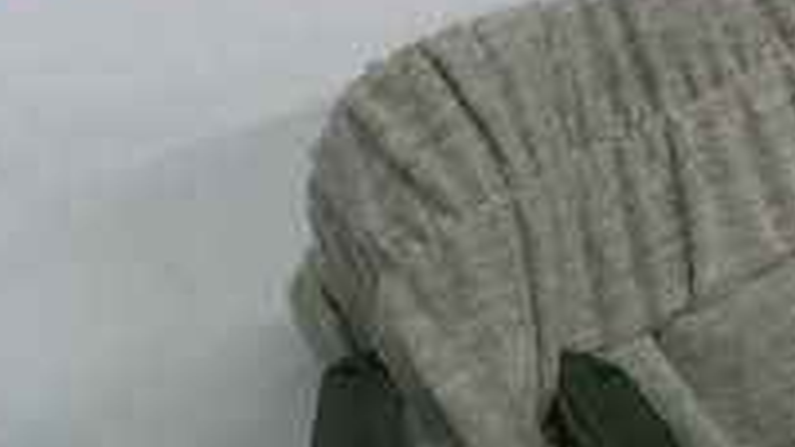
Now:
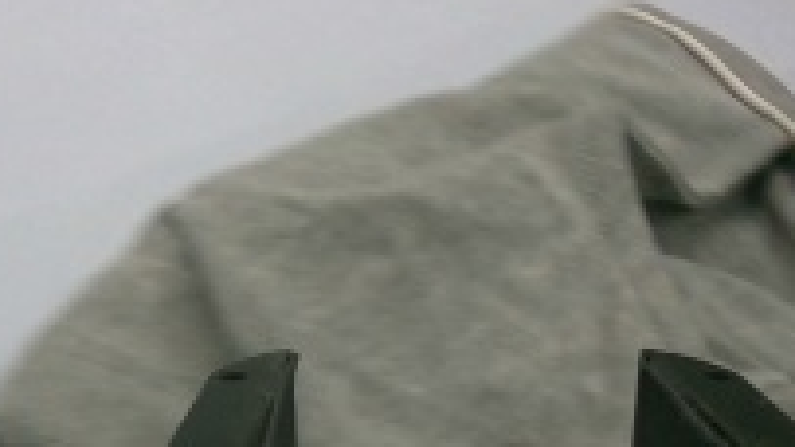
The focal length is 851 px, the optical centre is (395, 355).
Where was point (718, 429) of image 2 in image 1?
on the gripper
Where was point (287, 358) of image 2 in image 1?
moved
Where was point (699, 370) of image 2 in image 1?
on the gripper
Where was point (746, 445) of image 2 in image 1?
on the gripper
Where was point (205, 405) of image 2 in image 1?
on the gripper
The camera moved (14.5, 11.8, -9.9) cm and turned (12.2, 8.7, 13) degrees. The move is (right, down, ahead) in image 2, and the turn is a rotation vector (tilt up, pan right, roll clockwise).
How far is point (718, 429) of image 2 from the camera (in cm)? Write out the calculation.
In image 1: it moves with the camera, so can't triangulate
Depth ≈ 8.3 cm
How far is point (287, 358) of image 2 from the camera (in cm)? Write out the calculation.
In image 1: it moved, so can't triangulate
Depth ≈ 10.7 cm
